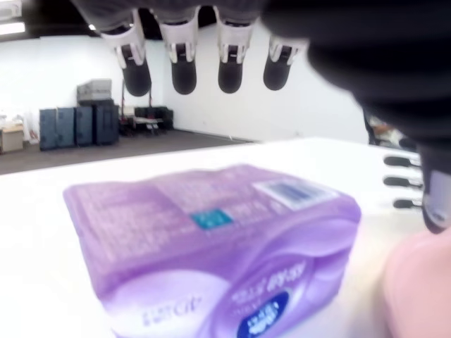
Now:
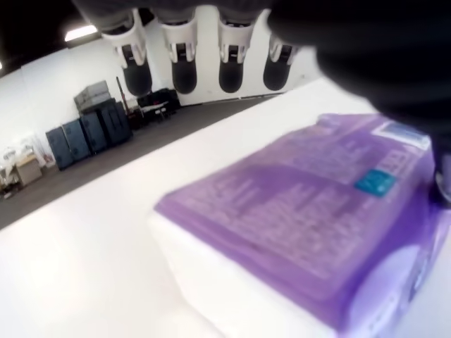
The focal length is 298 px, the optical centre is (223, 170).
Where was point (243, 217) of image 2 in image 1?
[101, 210]
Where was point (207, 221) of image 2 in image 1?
[81, 206]
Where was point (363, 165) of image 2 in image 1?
[214, 204]
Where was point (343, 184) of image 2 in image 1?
[182, 211]
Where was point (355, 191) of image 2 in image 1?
[186, 219]
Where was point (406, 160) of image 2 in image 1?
[259, 212]
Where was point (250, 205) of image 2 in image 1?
[111, 205]
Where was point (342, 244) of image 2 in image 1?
[141, 247]
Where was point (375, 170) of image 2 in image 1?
[219, 210]
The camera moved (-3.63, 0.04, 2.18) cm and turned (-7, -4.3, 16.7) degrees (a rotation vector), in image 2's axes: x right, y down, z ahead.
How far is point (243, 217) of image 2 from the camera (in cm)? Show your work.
Match in image 1: (101, 210)
Lens distortion: too large to triangulate
Depth by eye ≈ 7.8 cm
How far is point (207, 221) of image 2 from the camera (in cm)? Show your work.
Match in image 1: (81, 206)
Lens distortion: too large to triangulate
Depth by eye ≈ 8.2 cm
